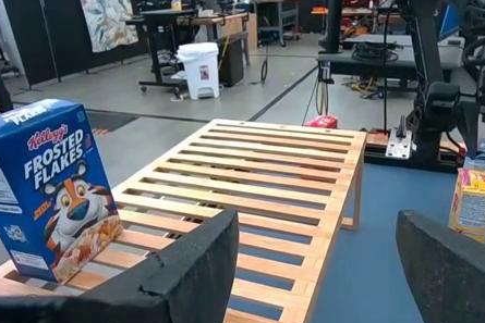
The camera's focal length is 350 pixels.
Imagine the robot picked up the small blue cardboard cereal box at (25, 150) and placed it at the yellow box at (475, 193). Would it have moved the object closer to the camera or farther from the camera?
Farther
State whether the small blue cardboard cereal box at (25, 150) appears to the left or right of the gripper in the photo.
Left
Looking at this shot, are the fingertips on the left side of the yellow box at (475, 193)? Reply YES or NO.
YES
